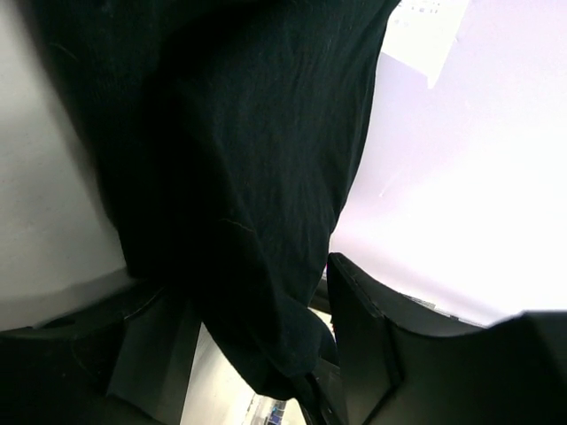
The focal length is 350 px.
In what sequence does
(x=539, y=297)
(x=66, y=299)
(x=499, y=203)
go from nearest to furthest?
(x=66, y=299)
(x=499, y=203)
(x=539, y=297)

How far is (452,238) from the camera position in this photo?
0.86 metres

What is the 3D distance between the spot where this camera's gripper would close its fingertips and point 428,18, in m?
0.41

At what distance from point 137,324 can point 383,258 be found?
3.149 feet

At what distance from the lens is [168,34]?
8.2 centimetres

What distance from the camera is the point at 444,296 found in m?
0.98

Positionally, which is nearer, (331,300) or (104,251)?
(104,251)

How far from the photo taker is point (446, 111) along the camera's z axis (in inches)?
27.87

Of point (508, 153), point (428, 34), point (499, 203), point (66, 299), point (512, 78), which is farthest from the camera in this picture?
point (499, 203)

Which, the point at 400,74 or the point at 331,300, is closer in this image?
the point at 331,300

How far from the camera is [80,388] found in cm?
5.9

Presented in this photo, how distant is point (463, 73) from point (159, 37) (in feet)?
2.41

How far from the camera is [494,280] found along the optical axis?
89.1 centimetres

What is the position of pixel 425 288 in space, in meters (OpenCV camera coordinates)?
(0.417, 0.200, 0.983)

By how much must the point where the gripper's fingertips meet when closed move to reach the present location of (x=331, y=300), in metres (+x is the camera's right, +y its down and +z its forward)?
(0.026, 0.015, -0.015)

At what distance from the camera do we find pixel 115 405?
71 millimetres

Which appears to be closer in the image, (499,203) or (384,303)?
(384,303)

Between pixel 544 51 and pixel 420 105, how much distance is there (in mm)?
215

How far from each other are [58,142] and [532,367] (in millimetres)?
78

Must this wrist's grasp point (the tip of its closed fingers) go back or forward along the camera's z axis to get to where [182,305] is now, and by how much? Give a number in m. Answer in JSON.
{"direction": "back", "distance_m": 0.037}

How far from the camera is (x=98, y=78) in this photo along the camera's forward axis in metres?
0.07

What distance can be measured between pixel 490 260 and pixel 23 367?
3.259ft

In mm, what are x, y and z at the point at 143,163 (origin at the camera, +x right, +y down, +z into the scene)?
(-34, -14, 86)

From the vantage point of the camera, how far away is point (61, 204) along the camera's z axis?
6.9 centimetres

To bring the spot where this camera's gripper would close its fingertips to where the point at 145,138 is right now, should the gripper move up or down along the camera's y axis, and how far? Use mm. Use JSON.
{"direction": "up", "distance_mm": 36}

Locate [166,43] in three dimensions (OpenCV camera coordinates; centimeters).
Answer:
(-2.7, -4.2, 8.2)

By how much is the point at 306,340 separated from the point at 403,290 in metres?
0.94
